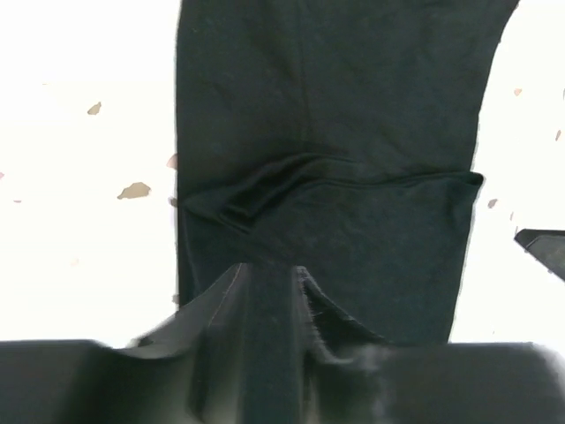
Q1. Checking: how far is point column 340, row 145 from my camera right now? Roughly is fine.
A1. 0.24 m

Q2. Of point column 73, row 186 and point column 549, row 50, which sits deeper in the scene?
A2. point column 549, row 50

Q3. distance from camera to point column 166, row 213? Roughly is fine.
A3. 0.20 m

Q4. what is distance of point column 231, row 16 to the camera
Roughly is fine.
A4. 0.19 m

Q5. From where the camera is, is point column 527, row 83 the more distant one compared to point column 79, row 97? Yes or no?
A5. yes

Q6. How much is the distance from point column 527, row 83 to point column 231, row 16? Roughly is fine.
A6. 0.29 m

Q7. What's the spatial distance between point column 340, row 145 and point column 549, row 50? Roughly is fine.
A7. 0.25 m

